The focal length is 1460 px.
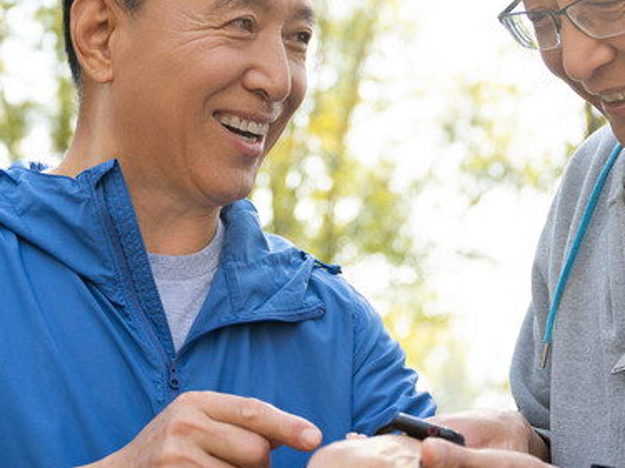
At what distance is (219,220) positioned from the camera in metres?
2.85

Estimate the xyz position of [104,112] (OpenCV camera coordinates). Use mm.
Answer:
(-396, -231, 2790)

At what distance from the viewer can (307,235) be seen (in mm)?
15353

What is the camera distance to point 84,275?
2504mm

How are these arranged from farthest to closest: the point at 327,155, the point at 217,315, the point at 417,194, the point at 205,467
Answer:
the point at 417,194, the point at 327,155, the point at 217,315, the point at 205,467

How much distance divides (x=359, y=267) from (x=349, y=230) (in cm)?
74

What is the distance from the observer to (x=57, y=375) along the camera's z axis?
2.41 m

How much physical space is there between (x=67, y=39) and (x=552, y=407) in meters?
1.16

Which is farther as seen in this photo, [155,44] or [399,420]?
[155,44]

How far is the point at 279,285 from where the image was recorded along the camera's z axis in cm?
267

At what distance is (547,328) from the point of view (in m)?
2.71

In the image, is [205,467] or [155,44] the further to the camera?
[155,44]

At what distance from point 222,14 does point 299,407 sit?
0.73 metres

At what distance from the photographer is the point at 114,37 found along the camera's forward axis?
2763 mm

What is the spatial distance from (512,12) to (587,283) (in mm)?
503

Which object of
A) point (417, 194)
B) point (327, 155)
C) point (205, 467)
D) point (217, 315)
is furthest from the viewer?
point (417, 194)

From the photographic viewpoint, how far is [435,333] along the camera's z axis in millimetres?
20228

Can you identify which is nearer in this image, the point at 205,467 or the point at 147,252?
the point at 205,467

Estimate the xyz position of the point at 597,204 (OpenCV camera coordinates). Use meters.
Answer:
(0.53, -0.06, 2.73)

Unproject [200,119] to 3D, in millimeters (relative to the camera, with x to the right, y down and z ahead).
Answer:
(-203, -210, 2671)

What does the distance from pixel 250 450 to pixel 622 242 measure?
32.6 inches

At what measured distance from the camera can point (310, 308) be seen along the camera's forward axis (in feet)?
8.82

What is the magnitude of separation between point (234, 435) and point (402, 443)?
0.26 m
